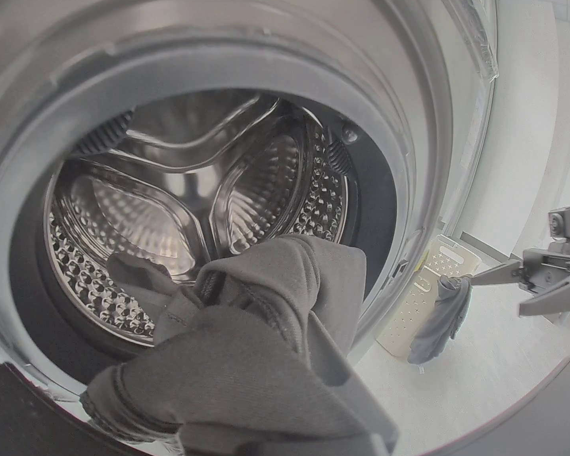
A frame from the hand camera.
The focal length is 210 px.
Is it the case that the dark cloth at x=443, y=317 lies farther from the camera than the steel drum at x=166, y=205? Write 1 for yes and 0 for no.
1
What's the z-distance of the spot at x=357, y=44 from the camera in centimetres? No need to be exact.
around 8cm
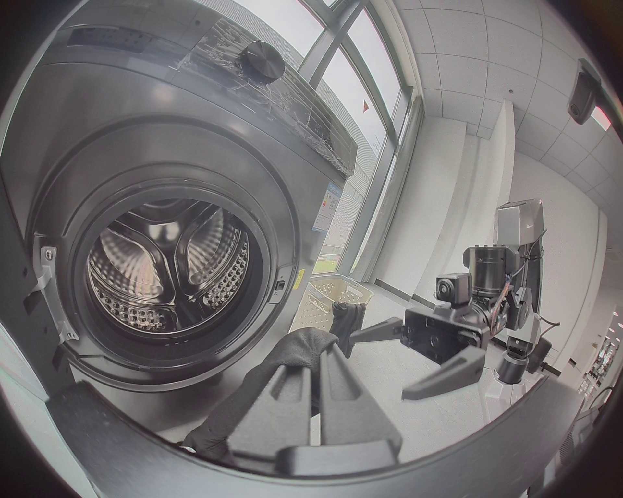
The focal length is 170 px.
Is it the case that the spot at x=177, y=213 lies farther from the camera than the spot at x=223, y=200? Write 1 for yes and 0 for no.
1
What's the z-distance of the spot at x=220, y=351 from the camera in centimetres? No need to be exact.
around 29cm
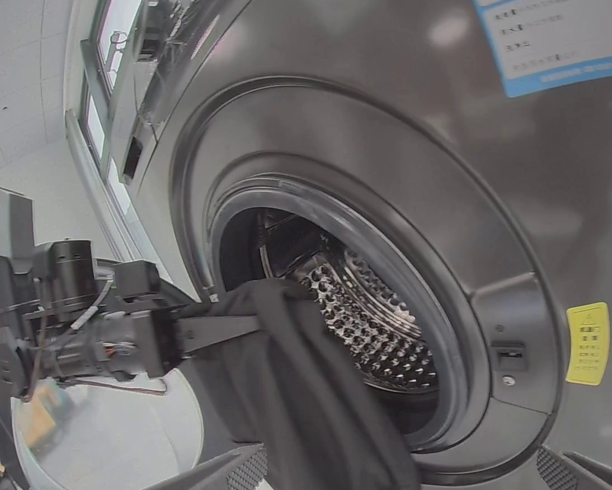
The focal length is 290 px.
Is it the case that the spot at x=569, y=129 lies farther from the camera than the spot at x=376, y=218? Write 1 for yes and 0 for no.
0
What's the z-distance of the spot at x=207, y=93 from the camera in centimetres? No need to be exact.
around 22cm
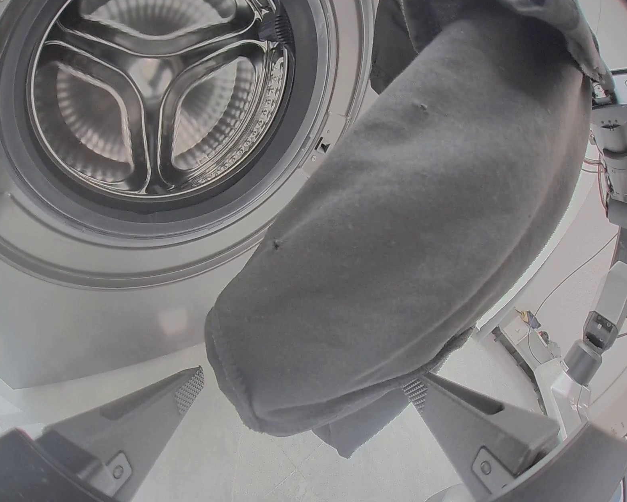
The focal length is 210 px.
Is it the case that the spot at x=190, y=425 lies farther from the camera than the spot at x=223, y=411? Write 1 for yes and 0 for no.
0
What's the z-distance of the spot at x=219, y=269 from the camera in centimetres? No need to be exact.
around 30cm
